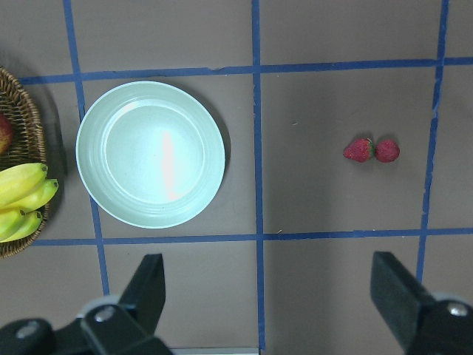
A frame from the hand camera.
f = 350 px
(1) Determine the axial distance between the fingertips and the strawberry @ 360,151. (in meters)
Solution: approximately 0.306 m
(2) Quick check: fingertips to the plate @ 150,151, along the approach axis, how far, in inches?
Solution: approximately 12.8 in
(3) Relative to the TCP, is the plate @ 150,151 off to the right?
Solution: no
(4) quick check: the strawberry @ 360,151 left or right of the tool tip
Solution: right
